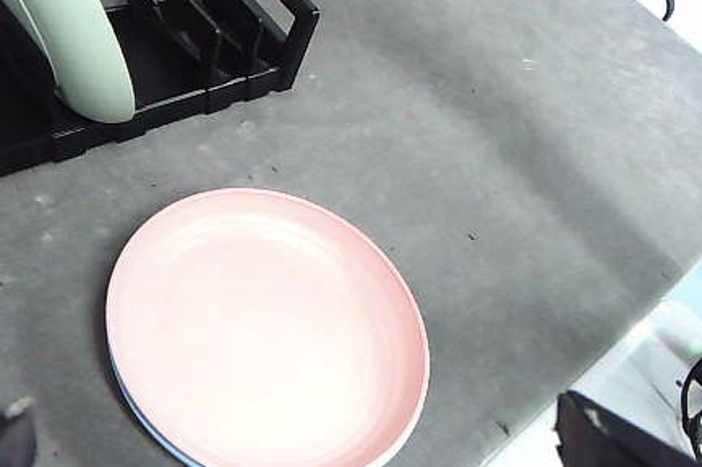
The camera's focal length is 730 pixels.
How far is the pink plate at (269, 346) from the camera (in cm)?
42.9
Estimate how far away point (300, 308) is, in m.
0.482
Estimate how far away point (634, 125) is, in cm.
76.2
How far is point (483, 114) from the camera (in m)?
0.693
